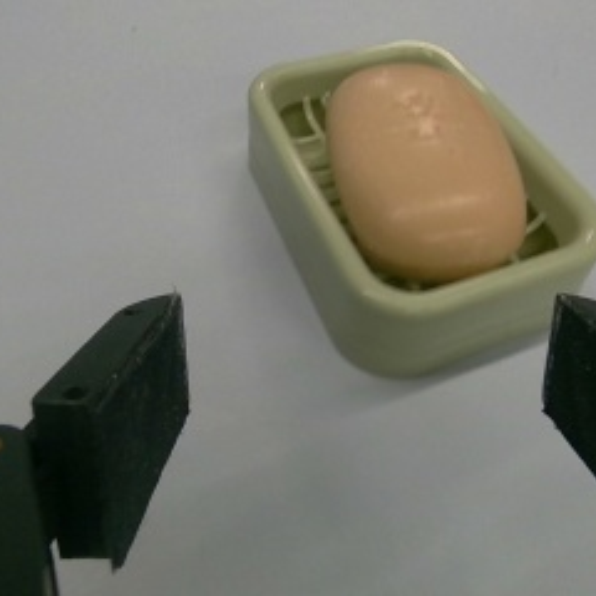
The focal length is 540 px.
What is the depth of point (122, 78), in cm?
25.4
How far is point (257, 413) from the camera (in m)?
0.158
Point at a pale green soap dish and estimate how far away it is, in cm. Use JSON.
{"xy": [403, 329], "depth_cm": 14.8}
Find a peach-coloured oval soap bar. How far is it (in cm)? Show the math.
Position in the image: (425, 170)
Edges: (341, 194), (508, 146)
Apparent span = √((508 - 341)² + (194 - 146)²) = 174 px
Actual span ≈ 5.4 cm
Distance from the camera = focal length × actual span / apparent span = 540 × 5.4 / 174 = 16.8 cm
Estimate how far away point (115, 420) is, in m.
0.070
